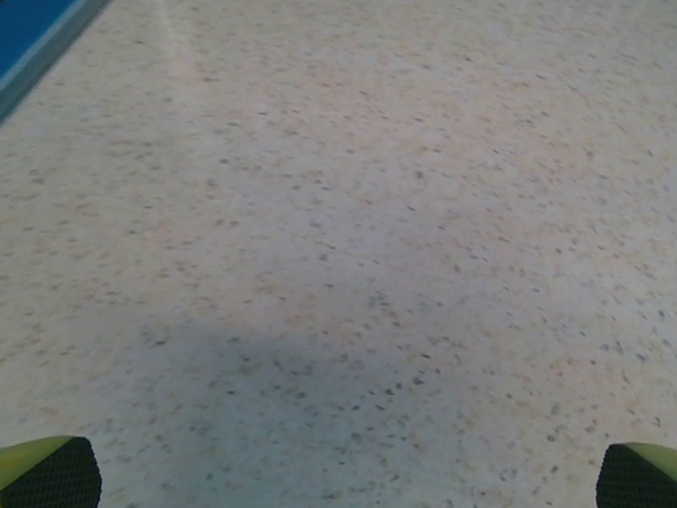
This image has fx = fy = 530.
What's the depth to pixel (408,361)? 0.210 m
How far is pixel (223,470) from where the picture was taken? 0.184 m
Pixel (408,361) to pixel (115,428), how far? 0.114 m
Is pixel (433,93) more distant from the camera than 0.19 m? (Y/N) Y
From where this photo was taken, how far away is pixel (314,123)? 0.290 m
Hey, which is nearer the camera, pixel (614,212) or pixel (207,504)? pixel (207,504)
